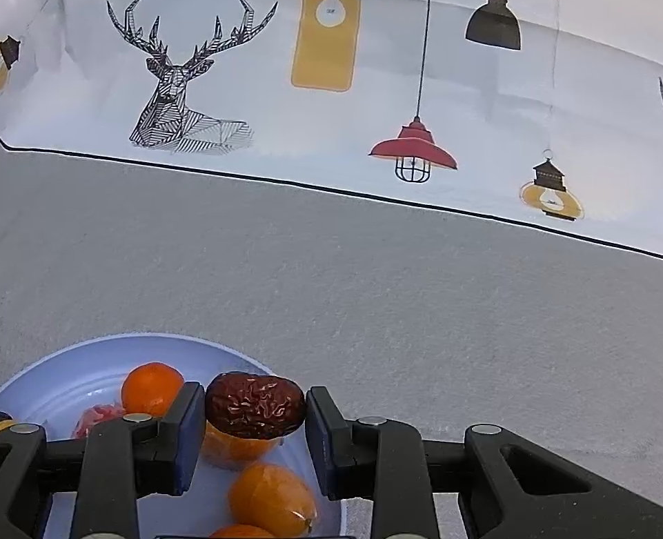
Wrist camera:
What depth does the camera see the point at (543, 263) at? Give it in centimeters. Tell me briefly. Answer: Roughly 39.6 cm.
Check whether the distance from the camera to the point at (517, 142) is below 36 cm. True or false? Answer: False.
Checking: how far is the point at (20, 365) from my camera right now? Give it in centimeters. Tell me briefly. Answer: Roughly 27.8 cm.
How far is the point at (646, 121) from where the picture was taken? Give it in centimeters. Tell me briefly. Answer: Maybe 46.6 cm.
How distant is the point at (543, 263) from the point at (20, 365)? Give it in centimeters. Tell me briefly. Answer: 39.0 cm or so.
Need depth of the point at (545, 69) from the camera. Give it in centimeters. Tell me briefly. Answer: 46.9 cm.
